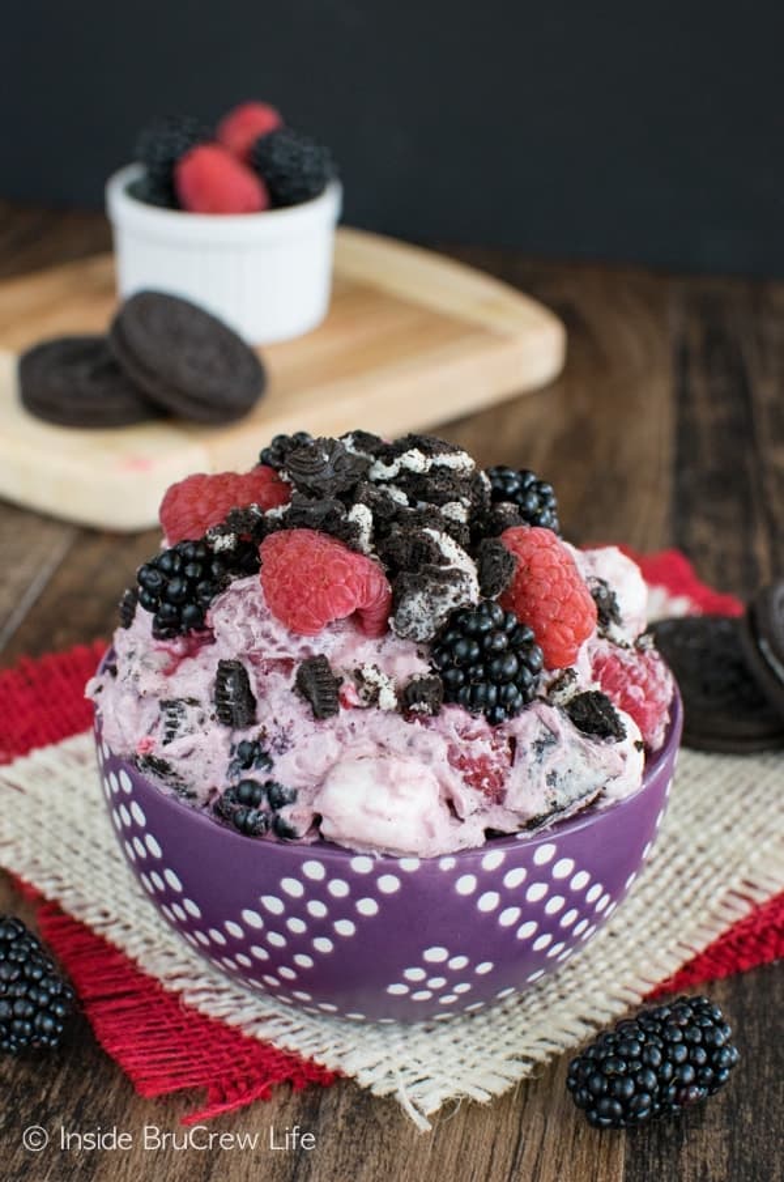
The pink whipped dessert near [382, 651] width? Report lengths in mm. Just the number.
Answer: 98
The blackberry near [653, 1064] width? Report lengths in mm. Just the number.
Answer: 19
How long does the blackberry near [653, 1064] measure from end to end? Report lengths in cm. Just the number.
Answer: 3.1
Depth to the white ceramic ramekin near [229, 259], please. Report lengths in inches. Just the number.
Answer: 27.8
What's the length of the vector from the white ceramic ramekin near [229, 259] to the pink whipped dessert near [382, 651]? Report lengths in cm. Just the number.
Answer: 32.9
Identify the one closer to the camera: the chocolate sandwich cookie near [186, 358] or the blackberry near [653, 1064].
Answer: blackberry
